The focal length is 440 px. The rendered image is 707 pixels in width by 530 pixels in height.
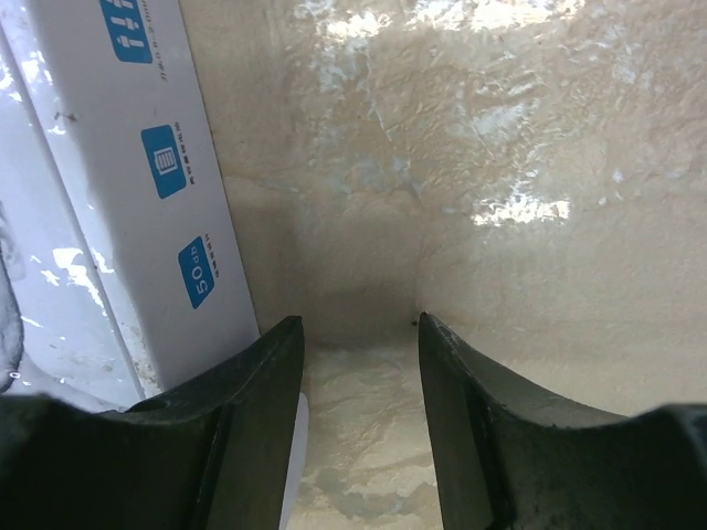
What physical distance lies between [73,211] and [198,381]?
0.04m

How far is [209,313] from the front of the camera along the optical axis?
4.91 inches

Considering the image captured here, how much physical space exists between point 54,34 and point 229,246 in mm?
72

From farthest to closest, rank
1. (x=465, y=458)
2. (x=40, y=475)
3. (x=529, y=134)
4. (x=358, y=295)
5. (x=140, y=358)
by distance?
(x=358, y=295) > (x=529, y=134) > (x=140, y=358) > (x=465, y=458) > (x=40, y=475)

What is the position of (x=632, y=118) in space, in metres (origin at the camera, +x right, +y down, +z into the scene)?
(0.077, -0.044, 0.122)

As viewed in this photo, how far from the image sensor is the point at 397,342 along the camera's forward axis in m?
0.16

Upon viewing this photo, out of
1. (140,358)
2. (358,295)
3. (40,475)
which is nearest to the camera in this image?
(40,475)

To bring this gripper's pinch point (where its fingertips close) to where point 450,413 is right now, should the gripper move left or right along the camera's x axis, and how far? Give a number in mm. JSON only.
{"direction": "right", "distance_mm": 20}

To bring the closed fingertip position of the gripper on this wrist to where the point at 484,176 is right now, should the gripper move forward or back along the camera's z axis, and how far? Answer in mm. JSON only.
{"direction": "back", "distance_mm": 18}

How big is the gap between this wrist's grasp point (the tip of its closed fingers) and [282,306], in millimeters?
28

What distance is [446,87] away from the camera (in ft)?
0.40

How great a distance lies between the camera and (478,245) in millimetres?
141

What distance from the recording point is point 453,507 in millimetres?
91

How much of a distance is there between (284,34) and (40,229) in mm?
79

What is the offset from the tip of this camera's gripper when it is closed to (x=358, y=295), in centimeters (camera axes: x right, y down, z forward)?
(0.0, -1.0, 0.2)

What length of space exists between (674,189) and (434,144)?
0.07 meters

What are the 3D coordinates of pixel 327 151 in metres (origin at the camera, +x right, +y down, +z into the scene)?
(-0.011, -0.036, 0.132)

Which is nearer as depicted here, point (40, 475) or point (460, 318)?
point (40, 475)

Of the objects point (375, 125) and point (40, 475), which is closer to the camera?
point (40, 475)

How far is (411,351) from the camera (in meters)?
0.16

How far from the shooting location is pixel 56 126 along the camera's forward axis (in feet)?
0.27

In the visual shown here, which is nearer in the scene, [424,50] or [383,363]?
[424,50]

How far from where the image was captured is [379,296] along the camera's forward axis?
15.1 cm

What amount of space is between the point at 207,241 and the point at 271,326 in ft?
0.15

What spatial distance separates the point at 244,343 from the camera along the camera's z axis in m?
0.15

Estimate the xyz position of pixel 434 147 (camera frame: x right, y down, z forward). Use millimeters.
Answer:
(22, -37, 129)

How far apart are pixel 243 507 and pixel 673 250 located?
143 millimetres
